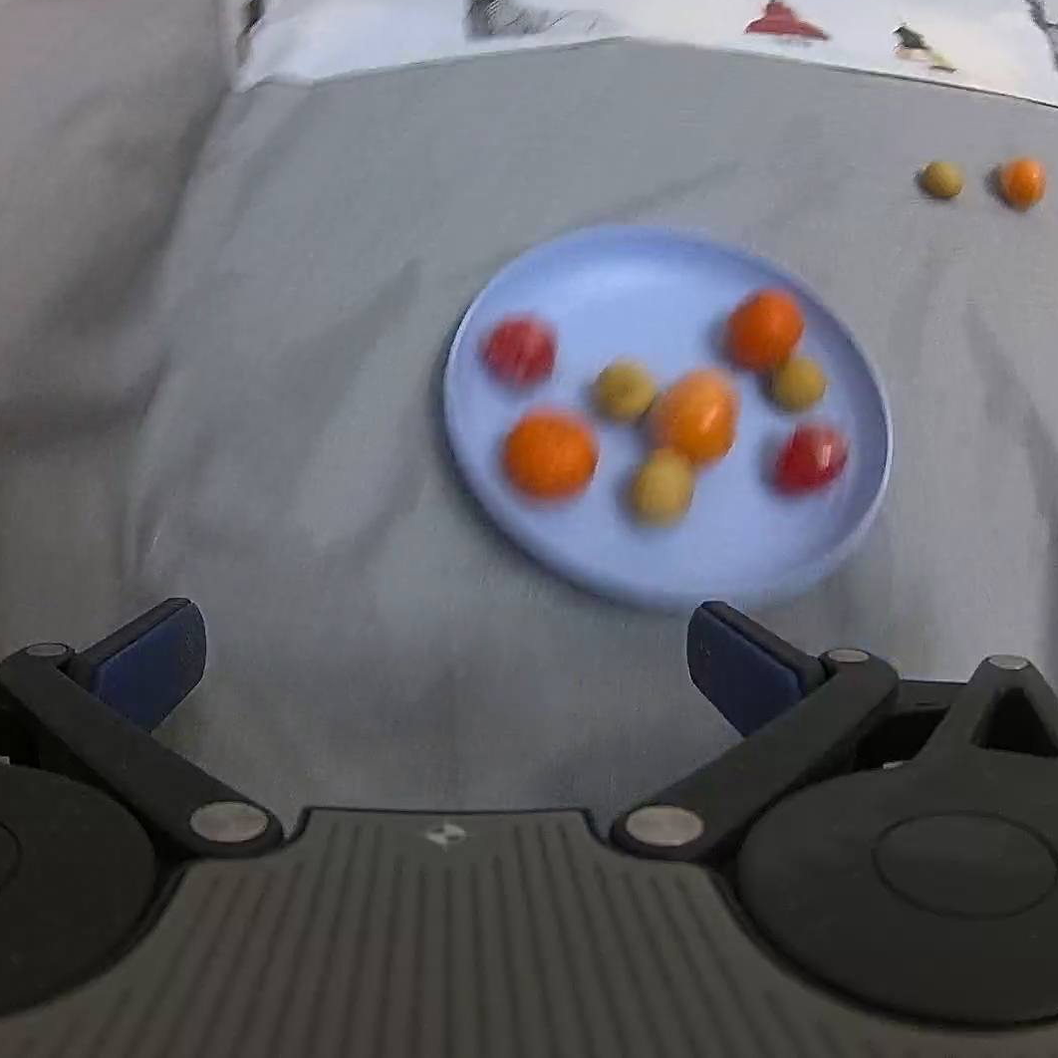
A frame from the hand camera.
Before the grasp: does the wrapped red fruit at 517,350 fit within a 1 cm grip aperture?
no
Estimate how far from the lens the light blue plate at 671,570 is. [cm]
Around 28.3 cm.
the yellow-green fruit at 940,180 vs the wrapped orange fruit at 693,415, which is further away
Probably the yellow-green fruit.
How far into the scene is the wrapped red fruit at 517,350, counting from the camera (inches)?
12.6 in.
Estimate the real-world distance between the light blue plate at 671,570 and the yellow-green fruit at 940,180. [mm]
They're about 355 mm apart.
